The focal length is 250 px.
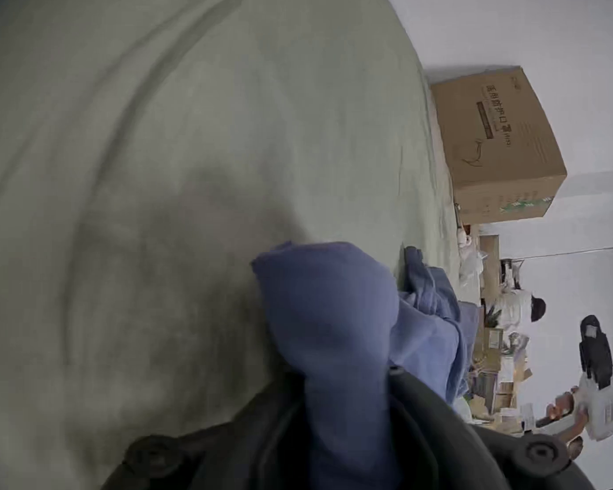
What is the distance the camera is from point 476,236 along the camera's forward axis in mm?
1396

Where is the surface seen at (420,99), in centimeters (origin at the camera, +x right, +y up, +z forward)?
(28.2, 38.7, 53.8)

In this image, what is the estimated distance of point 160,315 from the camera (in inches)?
2.83

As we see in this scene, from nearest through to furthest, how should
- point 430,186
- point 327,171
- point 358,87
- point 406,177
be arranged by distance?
point 327,171
point 358,87
point 406,177
point 430,186

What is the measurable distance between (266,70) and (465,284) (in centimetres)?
92.6

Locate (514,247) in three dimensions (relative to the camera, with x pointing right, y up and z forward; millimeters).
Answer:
(2016, -12, 1878)

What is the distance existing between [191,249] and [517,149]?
1.102m

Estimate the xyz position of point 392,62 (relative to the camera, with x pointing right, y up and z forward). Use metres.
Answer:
(0.138, 0.329, 0.354)

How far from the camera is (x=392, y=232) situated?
236 mm

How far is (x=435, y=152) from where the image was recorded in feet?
1.939

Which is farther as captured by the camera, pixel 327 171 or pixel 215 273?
pixel 327 171

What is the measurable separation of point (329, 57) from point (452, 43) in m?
1.064

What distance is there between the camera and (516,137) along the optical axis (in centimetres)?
69.3

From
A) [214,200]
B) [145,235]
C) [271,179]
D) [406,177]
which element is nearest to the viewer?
[145,235]

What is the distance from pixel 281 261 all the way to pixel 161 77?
8.4cm

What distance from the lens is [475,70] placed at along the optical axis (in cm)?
81.8

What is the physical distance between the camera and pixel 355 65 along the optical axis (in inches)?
8.41

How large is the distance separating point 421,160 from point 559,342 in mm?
3089

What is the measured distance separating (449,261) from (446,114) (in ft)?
2.523

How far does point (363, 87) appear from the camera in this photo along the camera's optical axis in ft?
0.731

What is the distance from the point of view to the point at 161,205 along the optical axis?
0.076 metres

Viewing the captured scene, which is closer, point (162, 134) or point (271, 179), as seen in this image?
point (162, 134)
